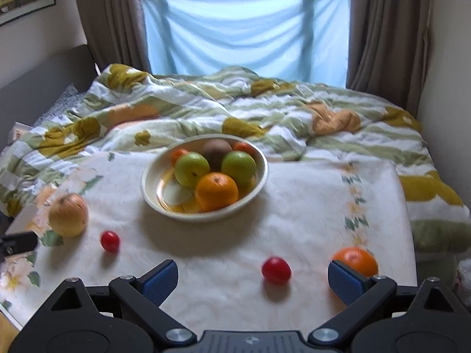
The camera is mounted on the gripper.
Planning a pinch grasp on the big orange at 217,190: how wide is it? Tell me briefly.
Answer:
The big orange at 217,190 is approximately 5.6 cm in width.
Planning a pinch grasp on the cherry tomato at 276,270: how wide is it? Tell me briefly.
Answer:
The cherry tomato at 276,270 is approximately 3.3 cm in width.
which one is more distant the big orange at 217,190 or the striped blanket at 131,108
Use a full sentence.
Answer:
Between the big orange at 217,190 and the striped blanket, the greater distance from the camera belongs to the striped blanket.
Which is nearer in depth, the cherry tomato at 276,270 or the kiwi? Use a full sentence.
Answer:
Between the kiwi and the cherry tomato at 276,270, the nearer to the camera turns out to be the cherry tomato.
